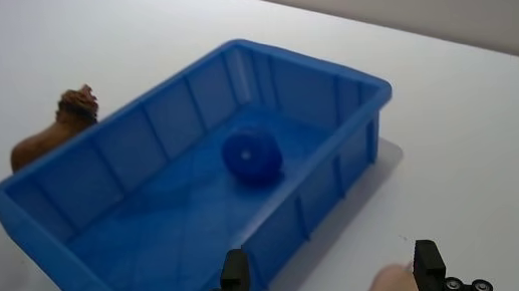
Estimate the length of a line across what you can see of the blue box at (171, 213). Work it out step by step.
True size ≈ 24.9 cm
Edges: (58, 285), (381, 80)
Apparent size = √((381 - 58)² + (285 - 80)²) = 383 px
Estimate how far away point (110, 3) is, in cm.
67.3
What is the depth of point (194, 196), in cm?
33.5
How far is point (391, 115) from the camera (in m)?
0.397
